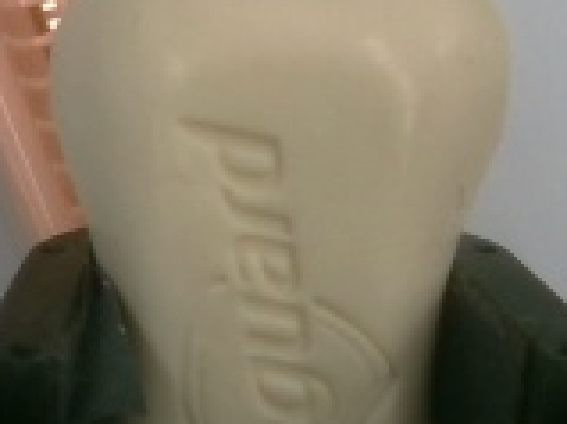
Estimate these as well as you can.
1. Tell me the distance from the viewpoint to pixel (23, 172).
0.139 metres
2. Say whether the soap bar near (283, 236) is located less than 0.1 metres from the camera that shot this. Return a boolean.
True
